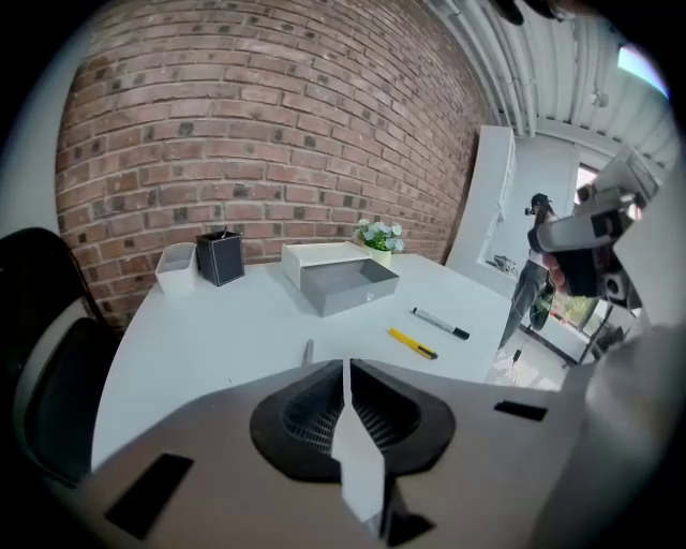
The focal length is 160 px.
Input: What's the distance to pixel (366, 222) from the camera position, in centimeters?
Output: 55.7 cm
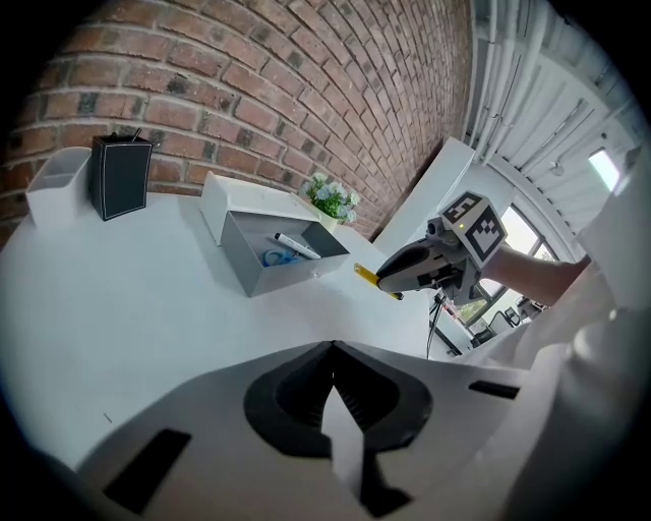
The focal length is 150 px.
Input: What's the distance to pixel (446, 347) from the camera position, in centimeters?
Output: 197.4 cm
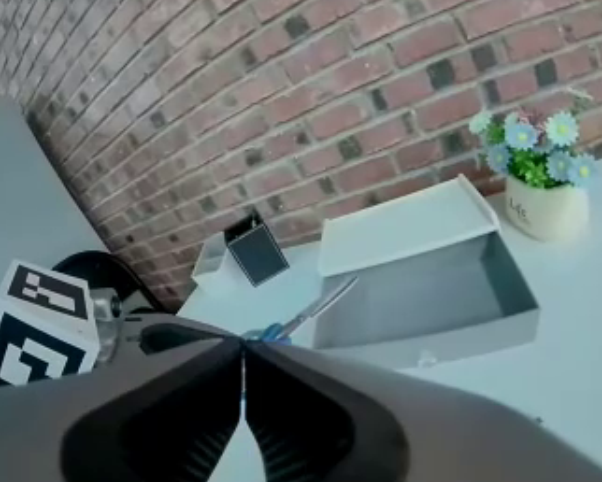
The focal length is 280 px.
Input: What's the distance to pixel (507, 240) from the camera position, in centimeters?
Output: 38.7 cm
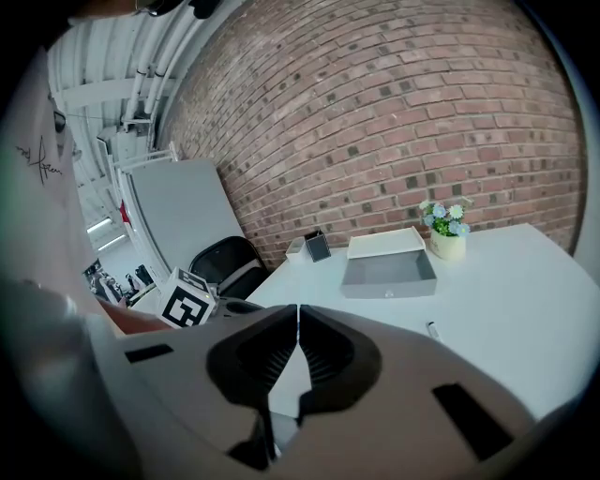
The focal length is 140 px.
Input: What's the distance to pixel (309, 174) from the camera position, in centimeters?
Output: 61.4 cm
